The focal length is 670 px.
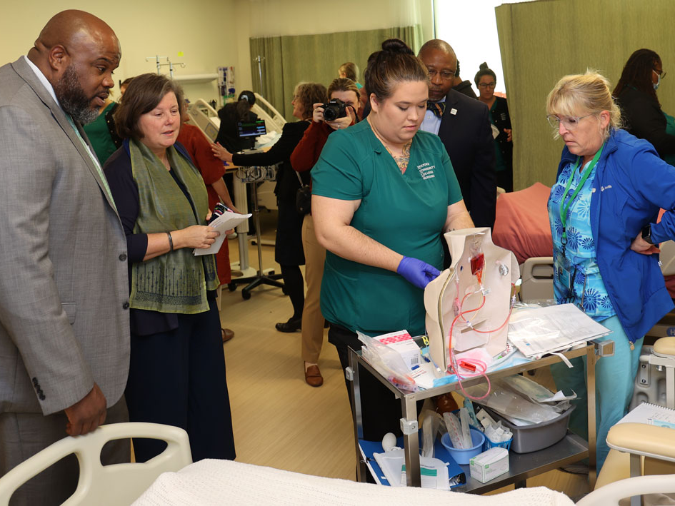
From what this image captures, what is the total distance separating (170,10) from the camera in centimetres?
708

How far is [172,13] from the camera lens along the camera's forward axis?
7.12 metres

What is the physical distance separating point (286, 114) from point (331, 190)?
6343 millimetres

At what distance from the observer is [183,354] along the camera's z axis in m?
2.15

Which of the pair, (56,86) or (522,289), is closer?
(56,86)

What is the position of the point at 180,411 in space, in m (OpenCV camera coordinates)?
(-0.51, 0.51, 2.16)

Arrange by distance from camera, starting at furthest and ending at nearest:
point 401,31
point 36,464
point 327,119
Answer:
point 401,31 > point 327,119 > point 36,464

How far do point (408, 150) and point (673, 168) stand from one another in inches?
30.0

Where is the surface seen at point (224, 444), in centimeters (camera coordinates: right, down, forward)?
(-40, 69, 239)

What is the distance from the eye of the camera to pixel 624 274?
205 cm

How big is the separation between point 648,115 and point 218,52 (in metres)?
5.38

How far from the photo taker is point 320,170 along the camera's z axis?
1953mm

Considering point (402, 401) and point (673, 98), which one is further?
point (673, 98)

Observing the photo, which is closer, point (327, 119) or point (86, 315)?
point (86, 315)

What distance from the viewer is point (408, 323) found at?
2.01m

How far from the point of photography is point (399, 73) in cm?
186

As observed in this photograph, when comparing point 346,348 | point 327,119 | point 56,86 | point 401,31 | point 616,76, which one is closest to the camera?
point 56,86

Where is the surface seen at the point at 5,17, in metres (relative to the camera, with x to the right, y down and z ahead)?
(-2.71, -1.92, 5.40)

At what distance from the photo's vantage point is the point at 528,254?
10.4 ft

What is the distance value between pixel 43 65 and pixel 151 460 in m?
0.91

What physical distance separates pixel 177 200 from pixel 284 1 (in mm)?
6358

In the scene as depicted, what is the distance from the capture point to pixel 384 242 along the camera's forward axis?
1959 mm

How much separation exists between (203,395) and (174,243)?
60 centimetres
